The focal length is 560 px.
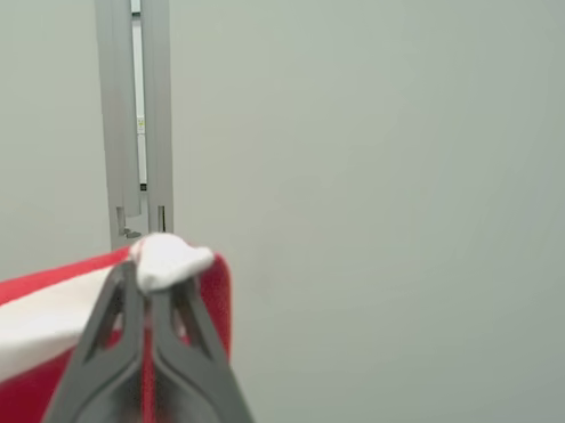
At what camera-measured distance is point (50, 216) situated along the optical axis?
554mm

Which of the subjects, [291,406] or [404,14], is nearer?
[404,14]

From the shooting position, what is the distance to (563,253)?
579 millimetres

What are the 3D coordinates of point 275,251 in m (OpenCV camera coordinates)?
(-0.007, 0.039, 0.567)

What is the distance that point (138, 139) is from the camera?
0.531m

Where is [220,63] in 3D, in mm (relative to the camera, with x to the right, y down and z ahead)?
(-55, -134, 515)

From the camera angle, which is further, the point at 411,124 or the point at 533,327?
the point at 533,327

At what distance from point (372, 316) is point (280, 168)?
175mm

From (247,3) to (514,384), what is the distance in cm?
45.0

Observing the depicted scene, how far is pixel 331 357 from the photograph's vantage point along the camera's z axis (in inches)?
23.73

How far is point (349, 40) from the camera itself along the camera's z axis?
0.520 m

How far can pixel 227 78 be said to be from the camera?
52.0cm

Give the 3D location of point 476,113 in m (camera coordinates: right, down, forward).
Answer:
(0.159, -0.083, 0.540)

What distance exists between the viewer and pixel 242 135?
1.752 ft

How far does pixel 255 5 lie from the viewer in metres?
0.505

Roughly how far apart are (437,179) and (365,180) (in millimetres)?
60

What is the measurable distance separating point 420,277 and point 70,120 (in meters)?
0.368

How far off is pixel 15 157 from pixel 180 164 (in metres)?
0.174

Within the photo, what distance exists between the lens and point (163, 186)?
54.3 cm

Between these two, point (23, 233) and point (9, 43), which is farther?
point (23, 233)

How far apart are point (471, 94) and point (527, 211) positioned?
0.117 meters
